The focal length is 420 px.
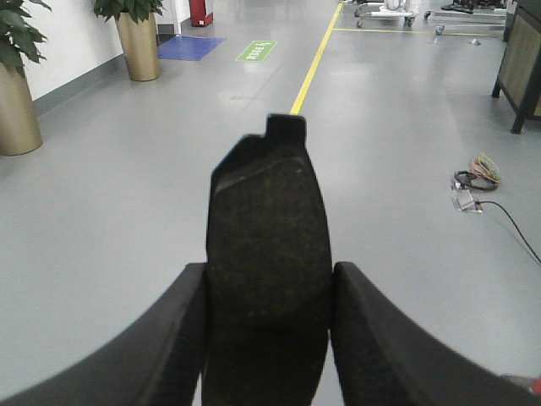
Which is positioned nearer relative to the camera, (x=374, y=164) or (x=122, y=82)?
(x=374, y=164)

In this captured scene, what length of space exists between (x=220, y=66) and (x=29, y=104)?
177.1 cm

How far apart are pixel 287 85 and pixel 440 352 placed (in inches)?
132.37

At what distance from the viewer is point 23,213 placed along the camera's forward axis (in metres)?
1.91

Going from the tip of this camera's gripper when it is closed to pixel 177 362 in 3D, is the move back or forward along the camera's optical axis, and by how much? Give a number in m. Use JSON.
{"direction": "back", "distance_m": 0.035}

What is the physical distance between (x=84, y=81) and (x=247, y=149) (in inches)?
138.98

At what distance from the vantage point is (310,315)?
0.380ft

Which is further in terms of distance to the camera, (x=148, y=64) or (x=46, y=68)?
(x=148, y=64)

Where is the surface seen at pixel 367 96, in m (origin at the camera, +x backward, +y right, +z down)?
(-3.106, 0.733, -0.702)

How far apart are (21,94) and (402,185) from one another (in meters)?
2.09

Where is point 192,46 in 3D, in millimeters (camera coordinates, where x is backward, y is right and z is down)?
(-4307, -786, -1476)

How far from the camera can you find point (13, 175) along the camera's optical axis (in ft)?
7.24

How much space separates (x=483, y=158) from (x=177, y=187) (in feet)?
5.21

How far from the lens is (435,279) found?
1.55 meters

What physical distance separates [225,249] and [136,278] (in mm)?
1551

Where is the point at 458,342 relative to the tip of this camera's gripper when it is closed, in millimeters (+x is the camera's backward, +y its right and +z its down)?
(-1200, 597, 450)

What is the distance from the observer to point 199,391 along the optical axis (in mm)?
210

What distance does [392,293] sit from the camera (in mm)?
1490

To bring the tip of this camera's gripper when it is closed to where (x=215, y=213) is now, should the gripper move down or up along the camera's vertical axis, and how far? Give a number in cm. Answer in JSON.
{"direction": "up", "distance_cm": 2.4}

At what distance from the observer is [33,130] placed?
2417mm

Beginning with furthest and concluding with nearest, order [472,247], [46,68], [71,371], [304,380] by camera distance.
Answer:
[46,68] > [472,247] > [304,380] > [71,371]

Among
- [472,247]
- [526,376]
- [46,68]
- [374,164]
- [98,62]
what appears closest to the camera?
[526,376]

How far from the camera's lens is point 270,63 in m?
3.82

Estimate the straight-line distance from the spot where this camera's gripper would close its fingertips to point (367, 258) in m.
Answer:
1.59

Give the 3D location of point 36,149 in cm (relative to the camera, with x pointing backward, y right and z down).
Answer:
(-245.7, -135.4, -24.0)

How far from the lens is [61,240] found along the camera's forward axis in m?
1.75
